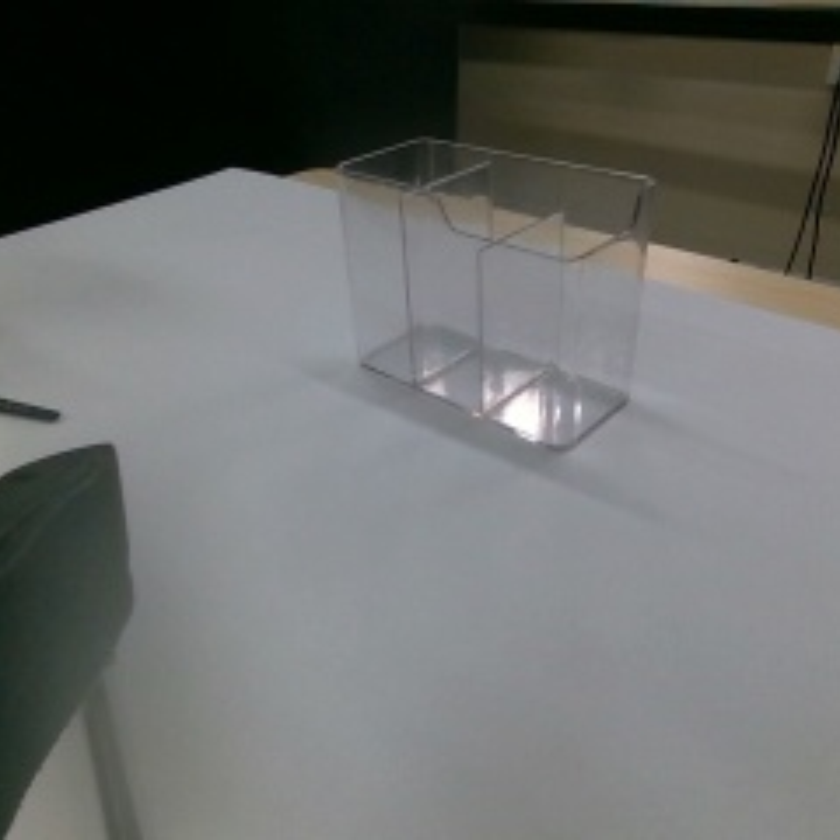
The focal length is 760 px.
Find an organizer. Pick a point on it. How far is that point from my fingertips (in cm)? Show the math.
Where the fingertips would meet: at (485, 462), depth: about 11.2 cm
Organizer: at (533, 274), depth: about 28.2 cm
Forward = object depth - fingertip depth = 28.2 - 11.2 = 17.0 cm
Right of the fingertips: about 3.1 cm
Down from the fingertips: about -6.0 cm
Straight-line distance = sqrt(forward^2 + right^2 + down^2) = sqrt(17.0^2 + 3.1^2 + (-6.0)^2) = 18.3 cm
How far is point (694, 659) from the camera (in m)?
0.227
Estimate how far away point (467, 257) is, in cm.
30.1
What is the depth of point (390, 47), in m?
1.327
